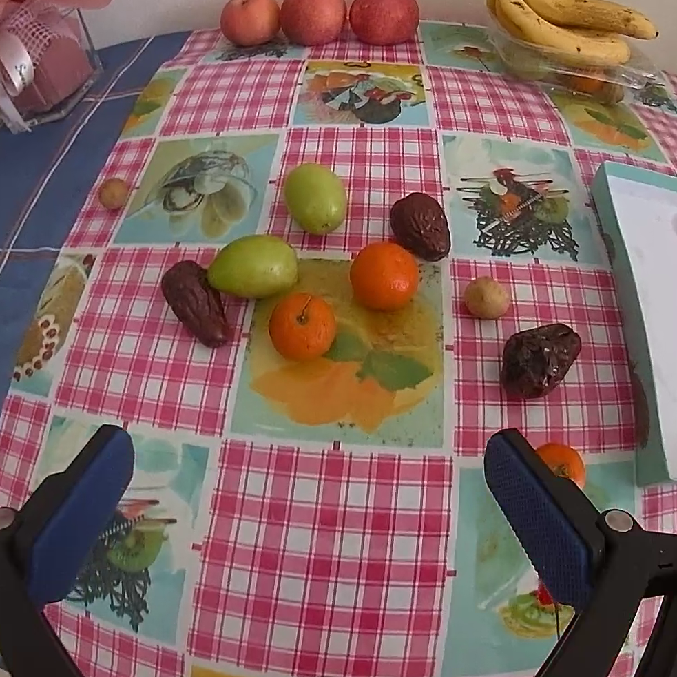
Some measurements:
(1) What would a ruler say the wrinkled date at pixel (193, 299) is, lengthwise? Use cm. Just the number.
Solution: 5.4
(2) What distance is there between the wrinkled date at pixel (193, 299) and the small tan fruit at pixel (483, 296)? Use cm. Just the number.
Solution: 16.2
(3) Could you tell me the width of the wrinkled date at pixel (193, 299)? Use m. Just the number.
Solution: 0.028
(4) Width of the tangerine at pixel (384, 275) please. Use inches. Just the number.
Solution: 1.5
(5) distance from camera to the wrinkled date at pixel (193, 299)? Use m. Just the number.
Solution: 0.232
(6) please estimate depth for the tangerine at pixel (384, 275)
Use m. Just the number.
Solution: 0.221
